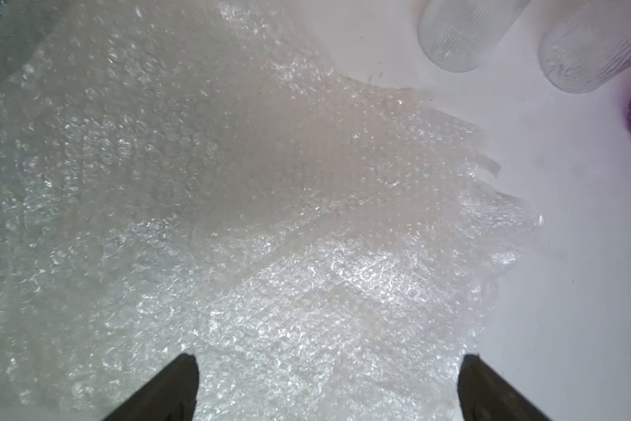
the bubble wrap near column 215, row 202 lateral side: left
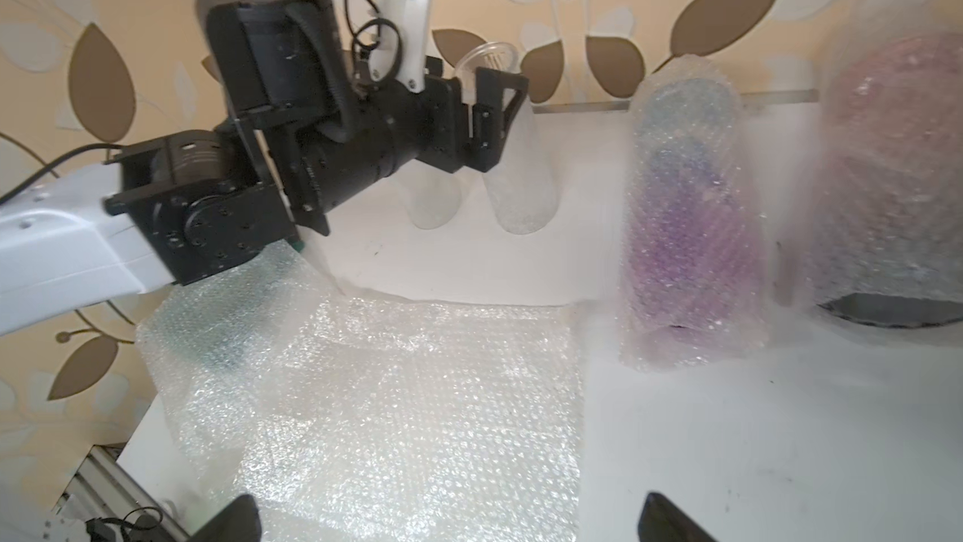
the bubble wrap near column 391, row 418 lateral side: left
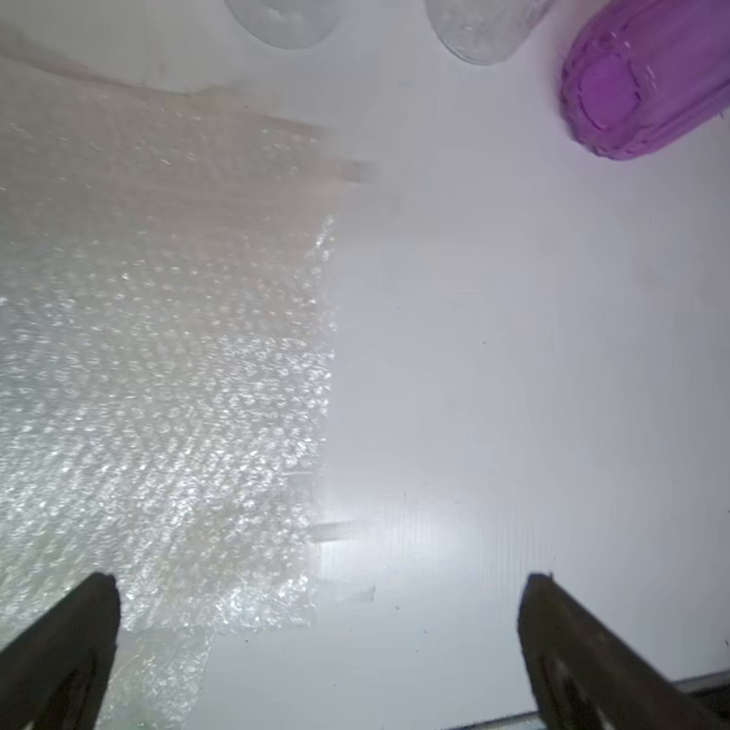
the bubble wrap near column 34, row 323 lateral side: left
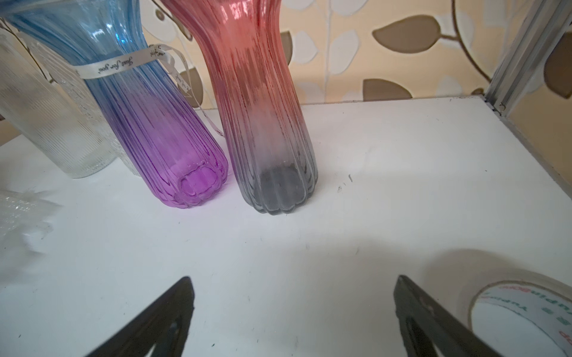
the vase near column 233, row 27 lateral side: left
